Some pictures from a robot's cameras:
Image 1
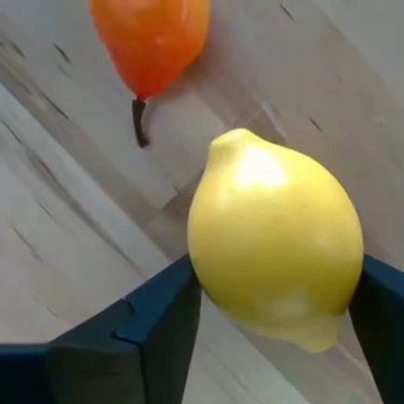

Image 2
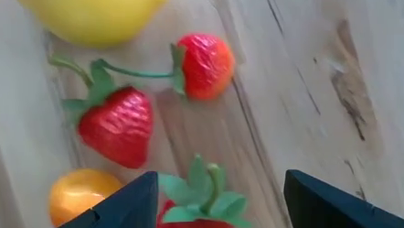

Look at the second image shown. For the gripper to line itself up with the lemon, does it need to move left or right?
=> left
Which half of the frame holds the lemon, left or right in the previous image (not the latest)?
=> right
